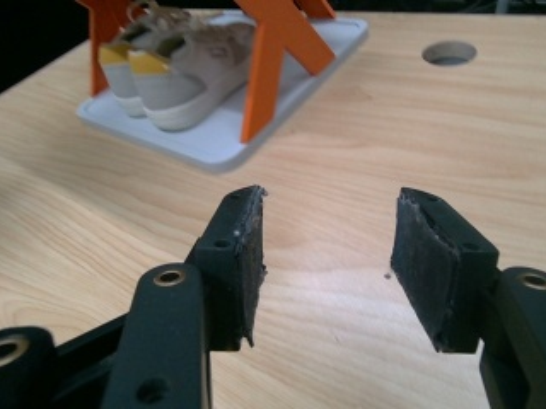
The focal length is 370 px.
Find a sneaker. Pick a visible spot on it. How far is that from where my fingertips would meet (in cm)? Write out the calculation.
Where the fingertips would meet: at (329, 225), depth ≈ 11.2 cm
Sneaker: at (188, 72), depth ≈ 31.2 cm
Ahead = object depth - fingertip depth = 31.2 - 11.2 = 20.0 cm
Right of the fingertips ≈ -10.3 cm
Down from the fingertips ≈ -11.8 cm
Straight-line distance = √(ahead² + right² + down²) = √(20.0² + (-10.3)² + (-11.8)²) = 25.4 cm
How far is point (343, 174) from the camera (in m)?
0.27
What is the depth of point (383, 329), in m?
0.19
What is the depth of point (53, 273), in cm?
26.3
